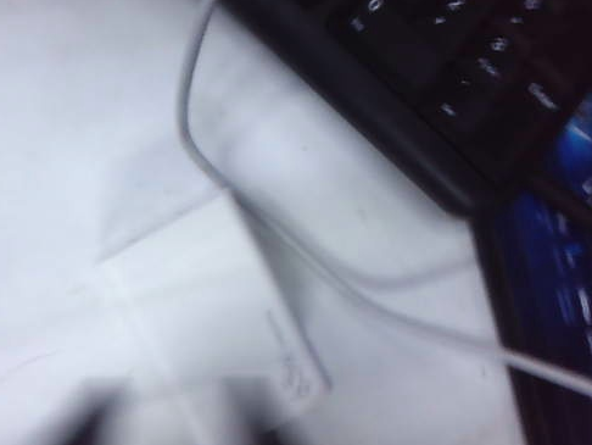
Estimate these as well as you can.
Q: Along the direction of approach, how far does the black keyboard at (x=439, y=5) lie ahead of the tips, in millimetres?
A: 118 mm
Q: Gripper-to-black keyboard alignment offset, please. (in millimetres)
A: 74 mm to the right and 33 mm up
